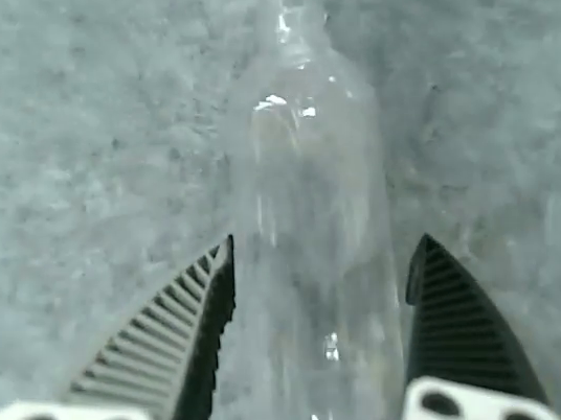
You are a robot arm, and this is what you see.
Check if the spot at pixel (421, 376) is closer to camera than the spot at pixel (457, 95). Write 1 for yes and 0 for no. 1
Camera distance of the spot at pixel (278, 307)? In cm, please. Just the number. 13.8
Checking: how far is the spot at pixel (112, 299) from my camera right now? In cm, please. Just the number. 13.9
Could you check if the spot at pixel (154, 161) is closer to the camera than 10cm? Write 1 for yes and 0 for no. 0
